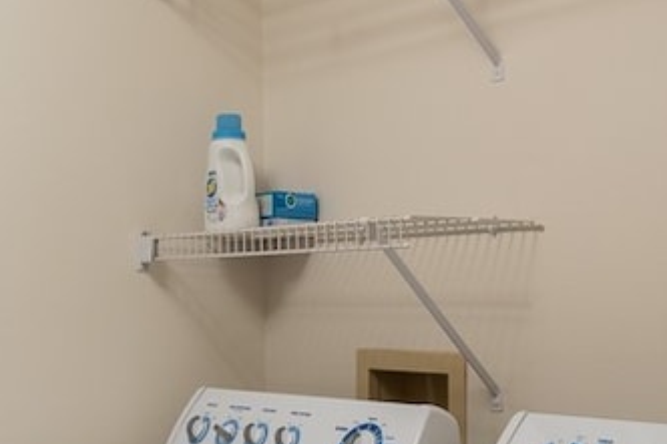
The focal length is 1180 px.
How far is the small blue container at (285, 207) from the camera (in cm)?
250.6
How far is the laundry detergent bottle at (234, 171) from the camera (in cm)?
244.9
